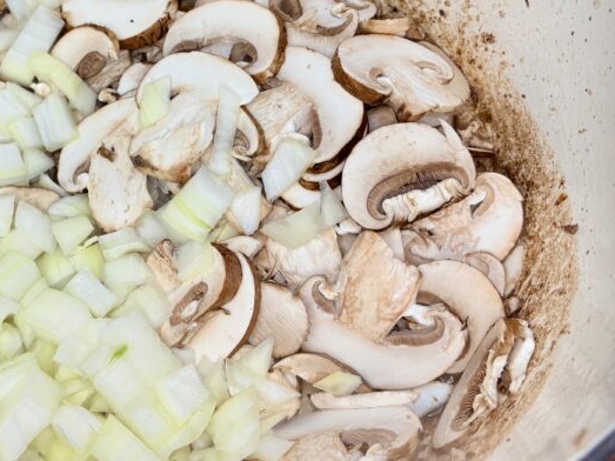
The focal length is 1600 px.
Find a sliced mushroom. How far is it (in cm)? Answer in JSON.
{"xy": [390, 352], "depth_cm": 47.7}
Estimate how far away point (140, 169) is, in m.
0.50
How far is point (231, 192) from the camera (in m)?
0.50
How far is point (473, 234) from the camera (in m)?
0.49
